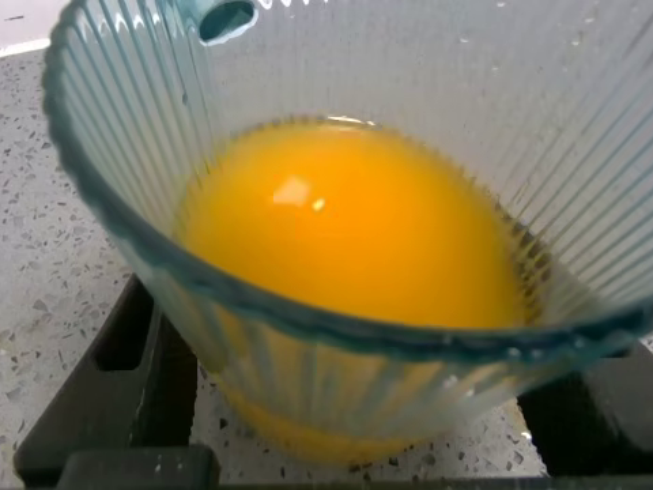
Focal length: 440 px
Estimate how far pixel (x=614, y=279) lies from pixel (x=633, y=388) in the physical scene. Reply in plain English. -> Measured point to point, pixel (x=633, y=388) and pixel (x=614, y=279) are 2.0 centimeters apart.
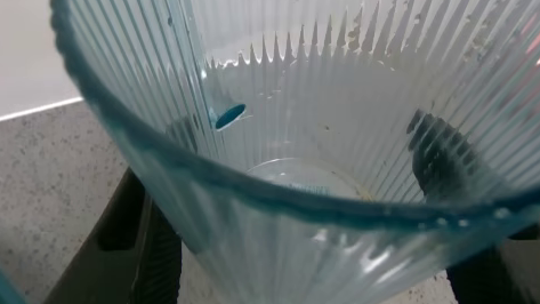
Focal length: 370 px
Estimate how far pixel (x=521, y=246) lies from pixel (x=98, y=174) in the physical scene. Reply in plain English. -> Measured point to point, pixel (x=98, y=174) and pixel (x=521, y=246) are 30.4 centimeters apart.
